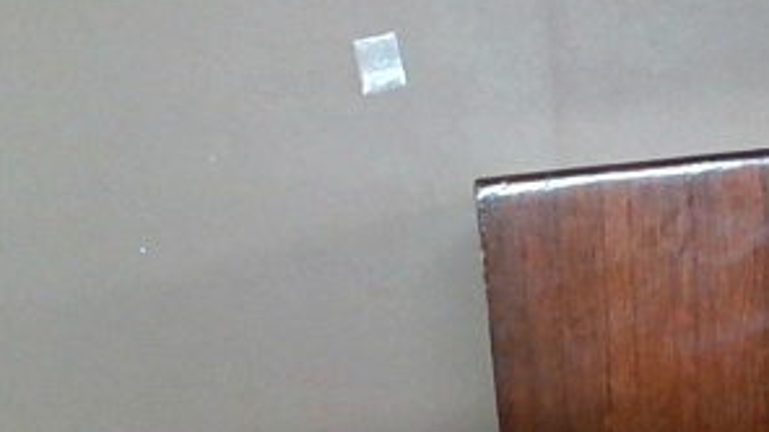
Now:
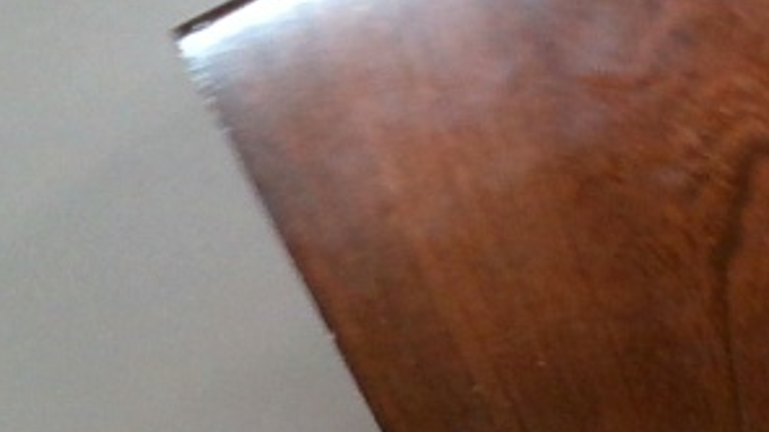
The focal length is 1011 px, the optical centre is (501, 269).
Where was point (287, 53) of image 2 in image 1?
[568, 237]
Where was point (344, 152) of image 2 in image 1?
[586, 343]
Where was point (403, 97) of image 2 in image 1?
[659, 313]
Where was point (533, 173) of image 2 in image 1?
[754, 423]
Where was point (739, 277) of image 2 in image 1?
out of view
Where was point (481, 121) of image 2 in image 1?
[723, 359]
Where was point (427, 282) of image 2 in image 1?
out of view
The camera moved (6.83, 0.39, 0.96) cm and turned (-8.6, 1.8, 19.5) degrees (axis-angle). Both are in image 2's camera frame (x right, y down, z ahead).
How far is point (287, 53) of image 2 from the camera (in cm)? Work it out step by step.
In image 1: (568, 237)
Lens distortion: small
With the camera's turn undone = (568, 237) rotated by (8.6, -1.8, -19.5) degrees = (497, 71)
Parallax in x = 497 - 287 = 210 px
Pixels from centre = 497 - 501 = -4 px
Depth = (focal length * move right - pixels from centre * move ahead) / parallax = (1011 * 6.83 - (-4) * 0.96) / 210 = (6905.13 - (-3.84)) / 210 = 6908.97 / 210 = 32.9 cm
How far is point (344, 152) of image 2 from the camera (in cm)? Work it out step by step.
In image 1: (586, 343)
Lens distortion: small
With the camera's turn undone = (586, 343) rotated by (8.6, -1.8, -19.5) degrees = (549, 167)
Parallax in x = 549 - 344 = 205 px
Pixels from centre = 549 - 501 = 48 px
Depth = (focal length * move right - pixels from centre * move ahead) / parallax = (1011 * 6.83 - 48 * 0.96) / 205 = (6905.13 - 46.08) / 205 = 6859.05 / 205 = 33.5 cm
